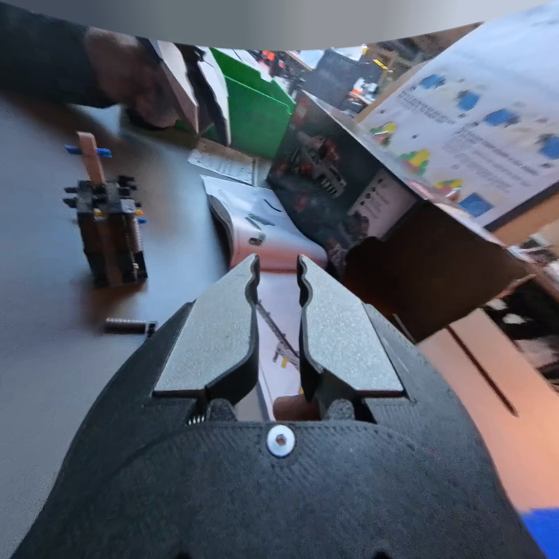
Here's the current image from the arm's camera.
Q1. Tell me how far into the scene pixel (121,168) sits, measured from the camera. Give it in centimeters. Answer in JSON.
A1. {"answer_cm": 28.2}

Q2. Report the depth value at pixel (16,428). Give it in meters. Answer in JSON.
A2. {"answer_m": 0.119}

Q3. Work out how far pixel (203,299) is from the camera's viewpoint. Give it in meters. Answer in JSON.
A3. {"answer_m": 0.096}

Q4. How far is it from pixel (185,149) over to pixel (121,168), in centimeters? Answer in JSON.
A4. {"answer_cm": 12.8}

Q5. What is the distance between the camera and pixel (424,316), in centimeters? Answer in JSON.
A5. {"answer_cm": 27.1}

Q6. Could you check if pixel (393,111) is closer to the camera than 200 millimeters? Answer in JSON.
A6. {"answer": false}

